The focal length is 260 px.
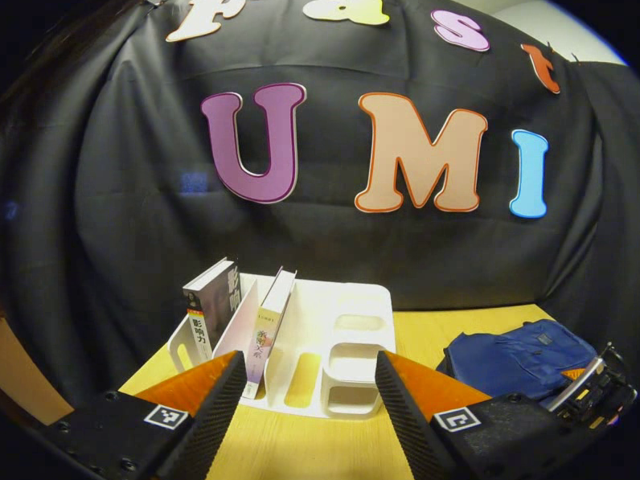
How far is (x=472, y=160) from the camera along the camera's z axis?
1.655 feet

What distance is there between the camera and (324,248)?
62.0cm

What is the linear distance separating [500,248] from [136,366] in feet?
3.848

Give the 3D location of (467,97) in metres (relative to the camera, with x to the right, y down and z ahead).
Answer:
(0.353, -0.387, 0.450)

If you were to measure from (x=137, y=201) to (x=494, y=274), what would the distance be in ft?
3.304

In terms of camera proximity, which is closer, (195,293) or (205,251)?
(195,293)

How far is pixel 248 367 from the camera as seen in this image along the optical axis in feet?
1.070

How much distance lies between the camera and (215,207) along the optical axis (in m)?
0.590

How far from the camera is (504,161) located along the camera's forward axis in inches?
19.90

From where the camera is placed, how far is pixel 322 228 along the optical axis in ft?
1.960

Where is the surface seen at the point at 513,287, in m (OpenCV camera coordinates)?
(0.630, 0.171, 0.651)

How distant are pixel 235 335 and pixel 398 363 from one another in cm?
35.5

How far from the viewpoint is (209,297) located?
0.351 m

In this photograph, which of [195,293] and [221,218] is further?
[221,218]

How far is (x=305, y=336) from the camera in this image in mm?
522

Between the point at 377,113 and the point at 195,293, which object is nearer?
the point at 195,293

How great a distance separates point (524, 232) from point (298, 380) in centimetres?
73.1

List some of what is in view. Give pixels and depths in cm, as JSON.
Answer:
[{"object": "dark-covered book", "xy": [211, 305], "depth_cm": 35.4}, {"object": "pale-spined book", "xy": [271, 326], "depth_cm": 30.2}, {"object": "white plastic bookshelf", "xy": [355, 346], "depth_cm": 35.4}]
